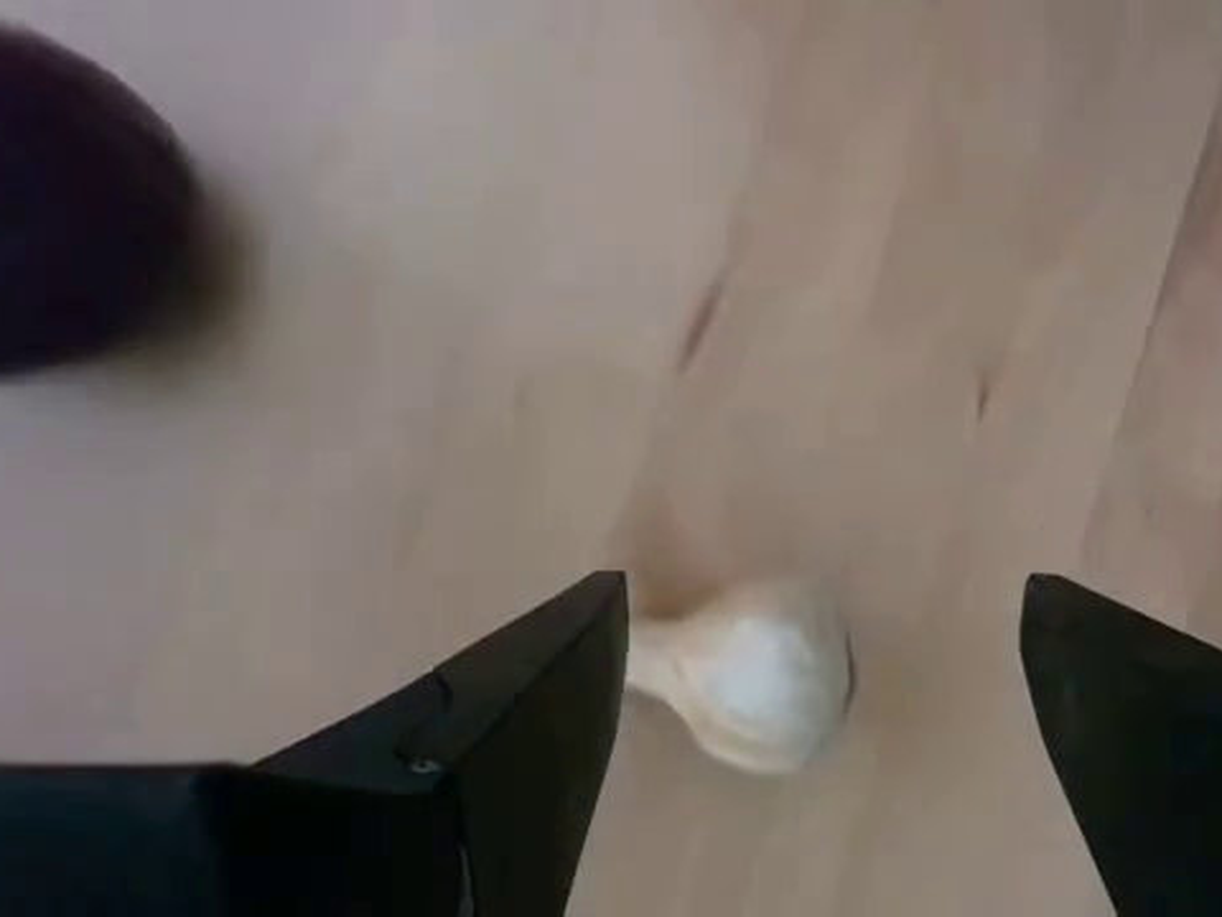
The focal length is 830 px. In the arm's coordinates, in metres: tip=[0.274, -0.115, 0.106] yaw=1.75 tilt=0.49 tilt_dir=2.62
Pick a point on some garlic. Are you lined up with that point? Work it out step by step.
Garlic: pixel (744, 663)
Going straight down, the gripper lands at: (622, 549)
Offset right in the image ≈ 0.022 m
Offset up in the image ≈ -0.024 m
Image right, in the arm's axes = (cos(yaw), sin(yaw)) = (cos(1.75), sin(1.75)) = (-0.178, 0.984)
Image up, in the arm's axes = (-sin(yaw), cos(yaw)) = (-0.984, -0.178)
Move = offset right × image right + offset up × image up = 0.022 × (-0.178, 0.984) + (-0.024) × (-0.984, -0.178) = (0.020, 0.026) m
Goal = tip + move = (0.274, -0.115) + (0.020, 0.026) = (0.294, -0.089) m
Length of the move = √(0.020² + 0.026²) = 0.033 m
Lined up (within 0.02 m)? 0.033 ≥ 0.02, so no
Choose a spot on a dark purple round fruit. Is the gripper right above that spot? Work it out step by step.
Dark purple round fruit: pixel (47, 174)
Going straight down, the gripper lands at: (622, 549)
Offset right in the image ≈ -0.111 m
Offset up in the image ≈ 0.072 m
Image right, in the arm's axes = (cos(yaw), sin(yaw)) = (cos(1.75), sin(1.75)) = (-0.178, 0.984)
Image up, in the arm's axes = (-sin(yaw), cos(yaw)) = (-0.984, -0.178)
Move = offset right × image right + offset up × image up = -0.111 × (-0.178, 0.984) + 0.072 × (-0.984, -0.178) = (-0.051, -0.122) m
Goal = tip + move = (0.274, -0.115) + (-0.051, -0.122) = (0.223, -0.237) m
Length of the move = √((-0.051)² + (-0.122)²) = 0.132 m
Lined up (within 0.02 m)? 0.132 ≥ 0.02, so no
